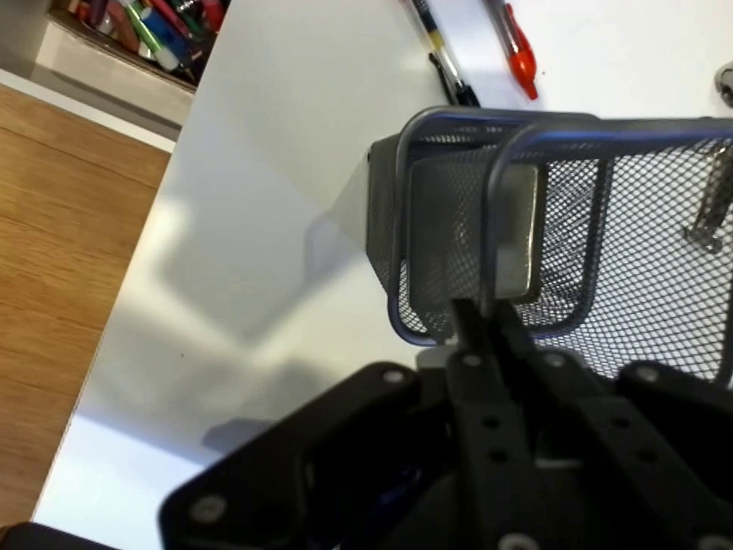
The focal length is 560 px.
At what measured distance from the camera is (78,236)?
99.1 cm

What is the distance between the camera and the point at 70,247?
0.993 meters

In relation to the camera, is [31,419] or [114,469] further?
[31,419]

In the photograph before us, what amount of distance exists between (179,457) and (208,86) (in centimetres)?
21.6

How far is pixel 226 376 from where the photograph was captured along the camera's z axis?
335mm

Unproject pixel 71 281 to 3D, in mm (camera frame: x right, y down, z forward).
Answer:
(-522, 12, 1006)

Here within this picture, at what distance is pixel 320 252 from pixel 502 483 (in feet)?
0.844

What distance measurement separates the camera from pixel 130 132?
54.3 cm

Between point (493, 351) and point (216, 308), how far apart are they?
221mm

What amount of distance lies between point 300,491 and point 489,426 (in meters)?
0.034

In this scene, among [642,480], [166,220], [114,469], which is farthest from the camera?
[114,469]

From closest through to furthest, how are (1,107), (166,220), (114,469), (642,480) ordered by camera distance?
(642,480), (166,220), (114,469), (1,107)

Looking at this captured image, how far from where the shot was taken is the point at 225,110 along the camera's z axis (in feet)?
0.989

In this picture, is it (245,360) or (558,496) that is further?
(245,360)

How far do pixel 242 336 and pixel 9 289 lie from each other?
85.1cm

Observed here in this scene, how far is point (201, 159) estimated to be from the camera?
0.304 meters

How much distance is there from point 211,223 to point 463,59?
6.77 inches

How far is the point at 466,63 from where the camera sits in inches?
12.80

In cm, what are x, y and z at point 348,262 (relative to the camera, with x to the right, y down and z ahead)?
(-1.1, -0.8, 33.6)

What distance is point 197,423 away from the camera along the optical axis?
1.107 ft

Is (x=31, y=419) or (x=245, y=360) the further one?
(x=31, y=419)

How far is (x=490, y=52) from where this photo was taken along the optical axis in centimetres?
32.6

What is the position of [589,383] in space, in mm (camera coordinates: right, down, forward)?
(47, 23, 117)
